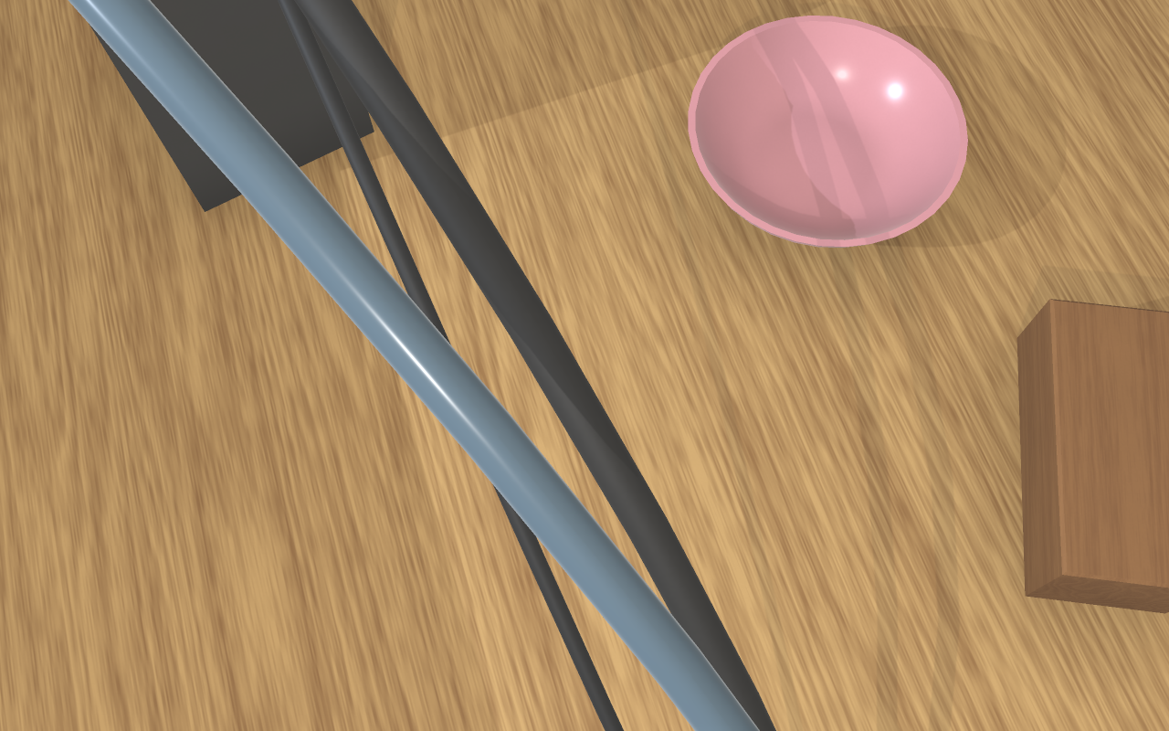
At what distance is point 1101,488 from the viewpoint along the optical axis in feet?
1.24

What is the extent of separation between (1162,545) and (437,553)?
0.25m

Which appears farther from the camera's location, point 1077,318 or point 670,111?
point 670,111

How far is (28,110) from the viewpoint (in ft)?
1.60

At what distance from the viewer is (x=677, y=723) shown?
38.2 cm

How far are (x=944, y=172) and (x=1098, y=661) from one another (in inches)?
7.62

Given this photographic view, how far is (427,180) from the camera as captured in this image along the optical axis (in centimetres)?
13.1

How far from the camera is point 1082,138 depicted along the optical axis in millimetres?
477

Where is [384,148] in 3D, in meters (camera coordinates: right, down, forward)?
(-0.087, -0.094, 0.478)

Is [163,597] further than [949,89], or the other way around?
[949,89]

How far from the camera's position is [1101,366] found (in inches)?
15.53

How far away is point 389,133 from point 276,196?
28 millimetres

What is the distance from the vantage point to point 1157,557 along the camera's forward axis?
0.37 m

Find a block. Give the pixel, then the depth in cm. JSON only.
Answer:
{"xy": [1095, 454], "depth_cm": 38.1}

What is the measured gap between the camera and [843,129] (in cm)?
47.5

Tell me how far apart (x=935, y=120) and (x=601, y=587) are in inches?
15.40

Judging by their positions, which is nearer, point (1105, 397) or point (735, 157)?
point (1105, 397)

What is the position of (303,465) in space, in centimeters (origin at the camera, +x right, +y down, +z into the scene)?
(-10.7, 3.8, 42.1)
